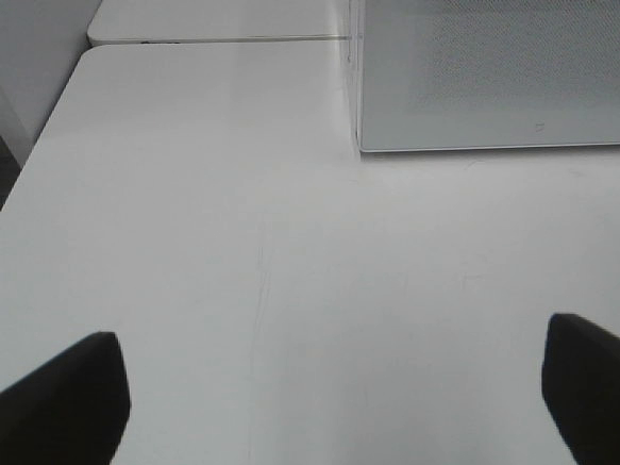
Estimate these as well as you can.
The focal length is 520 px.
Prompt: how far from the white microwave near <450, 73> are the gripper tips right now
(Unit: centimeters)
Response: 38.2 cm

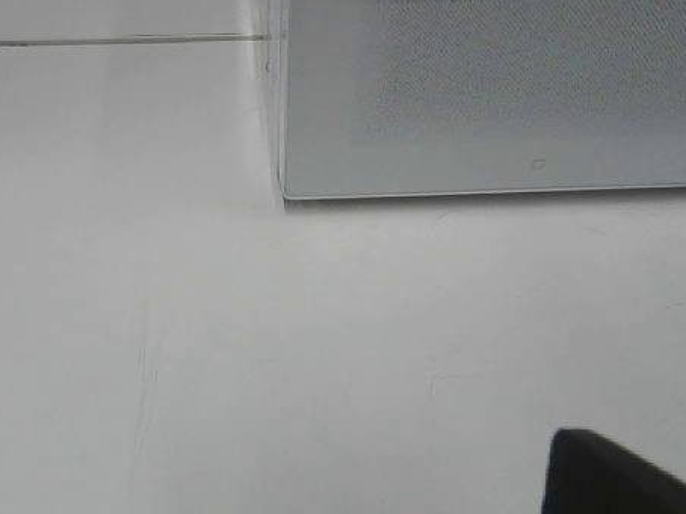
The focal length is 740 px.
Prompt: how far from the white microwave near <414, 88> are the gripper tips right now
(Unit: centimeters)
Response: 40.1 cm

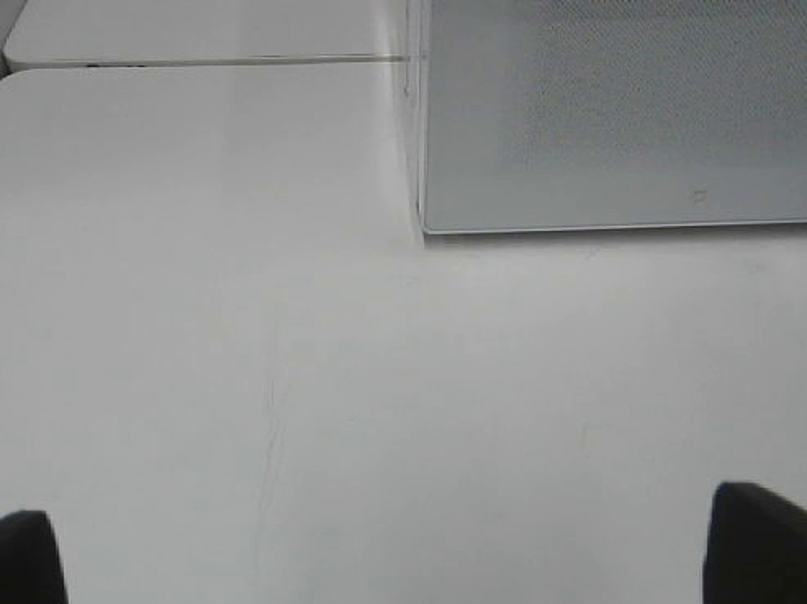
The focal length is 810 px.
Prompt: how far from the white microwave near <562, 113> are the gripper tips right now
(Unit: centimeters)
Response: 38.3 cm

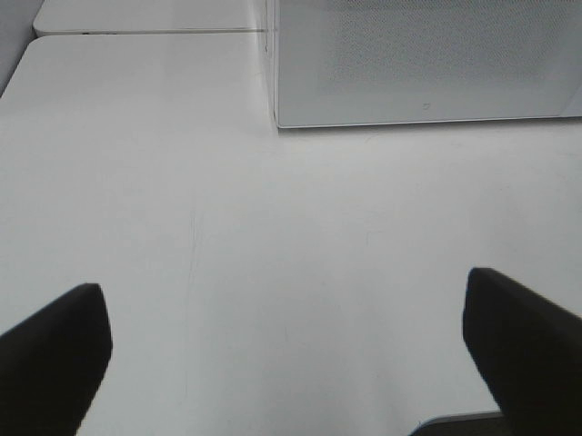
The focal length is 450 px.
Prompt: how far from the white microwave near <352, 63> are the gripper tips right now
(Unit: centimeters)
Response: 40.1 cm

